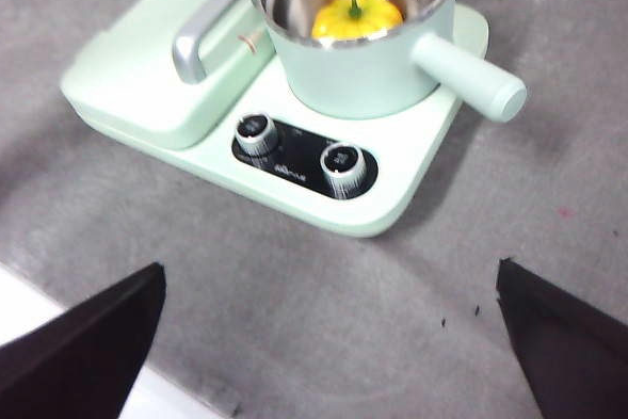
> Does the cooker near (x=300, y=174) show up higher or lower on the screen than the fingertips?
Higher.
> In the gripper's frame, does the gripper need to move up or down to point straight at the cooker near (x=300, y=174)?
Down.
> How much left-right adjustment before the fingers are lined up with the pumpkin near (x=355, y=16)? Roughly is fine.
Right 2 cm.
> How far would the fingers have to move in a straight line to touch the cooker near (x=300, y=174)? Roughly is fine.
Approximately 26 cm.
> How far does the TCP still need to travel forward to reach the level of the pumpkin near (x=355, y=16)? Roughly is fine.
Approximately 31 cm.
